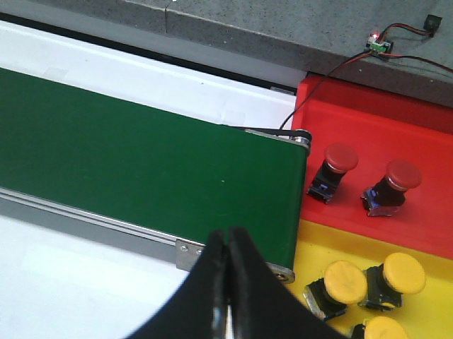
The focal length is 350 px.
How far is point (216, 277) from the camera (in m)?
0.082
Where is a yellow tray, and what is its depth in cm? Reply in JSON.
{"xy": [423, 314], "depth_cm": 37.1}
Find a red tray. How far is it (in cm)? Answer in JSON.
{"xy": [338, 114], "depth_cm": 53.8}
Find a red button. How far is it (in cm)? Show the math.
Position in the image: (340, 155)
Endpoints: (329, 145), (353, 168)
Span in pixels = √((353 - 329)² + (168 - 145)²) = 33 px
True span ≈ 3.6 cm
Depth = focal length · true span / span in pixels = 350 · 3.6 / 33 = 38.2 cm
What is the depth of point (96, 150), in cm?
36.8
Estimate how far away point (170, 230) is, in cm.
32.5
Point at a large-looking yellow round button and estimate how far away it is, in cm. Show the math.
Position in the image: (345, 282)
Endpoints: (345, 261), (345, 304)
Span in pixels = 304 - 261 = 43 px
True span ≈ 3.6 cm
Depth = focal length · true span / span in pixels = 350 · 3.6 / 43 = 29.3 cm
